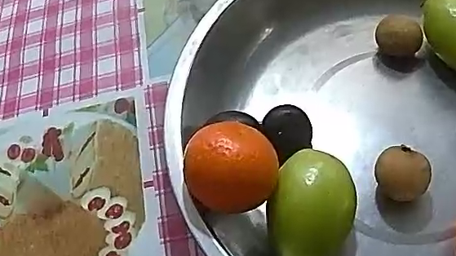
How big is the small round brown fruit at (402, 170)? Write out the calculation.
Real size ≈ 2.6 cm
Edge pixels: (402, 145), (402, 202)
Apparent size = 202 - 145 = 57 px
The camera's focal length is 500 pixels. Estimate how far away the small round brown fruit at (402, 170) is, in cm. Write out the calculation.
Depth = focal length × real size / apparent size = 500 × 2.6 / 57 = 22.8 cm
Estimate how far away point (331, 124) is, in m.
0.251
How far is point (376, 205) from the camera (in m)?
0.227
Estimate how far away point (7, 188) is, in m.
0.267
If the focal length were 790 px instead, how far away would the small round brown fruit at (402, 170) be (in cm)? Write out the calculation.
Depth = focal length × real size / apparent size = 790 × 2.6 / 57 = 36.0 cm
